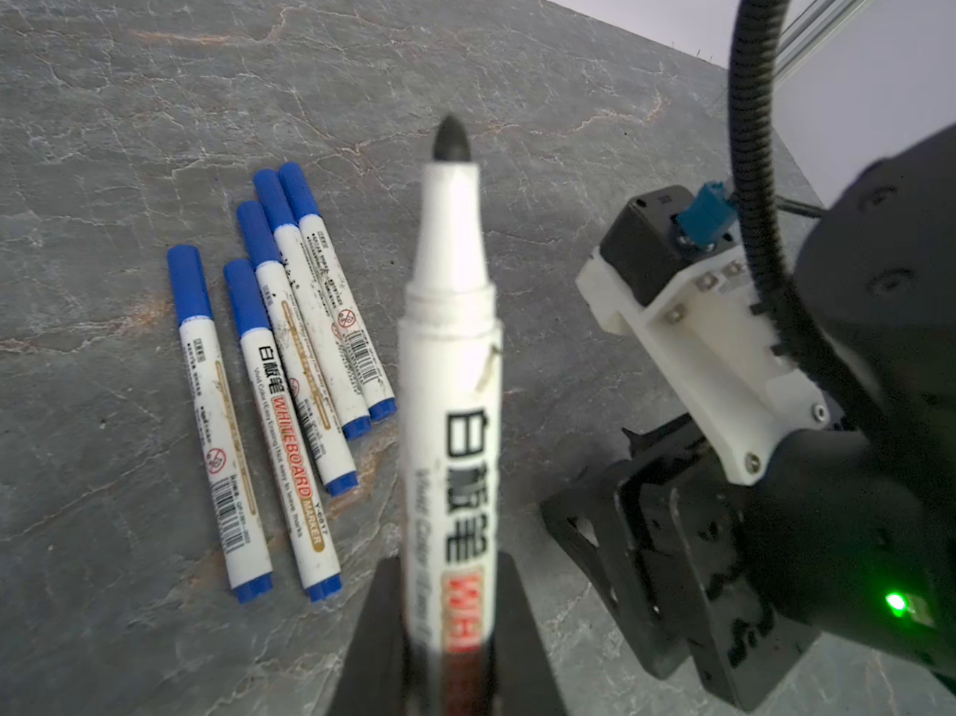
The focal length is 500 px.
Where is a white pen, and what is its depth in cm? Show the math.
Pixel: (450, 361)
Edges: (401, 434), (501, 434)
Span in the image = 501 − 401 = 100 px
Real span ≈ 1.2 cm
Distance = focal length × real span ÷ span in the image = 500 × 1.2 ÷ 100 = 6.0 cm
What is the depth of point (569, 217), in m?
0.363
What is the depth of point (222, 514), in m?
0.179
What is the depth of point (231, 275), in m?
0.225
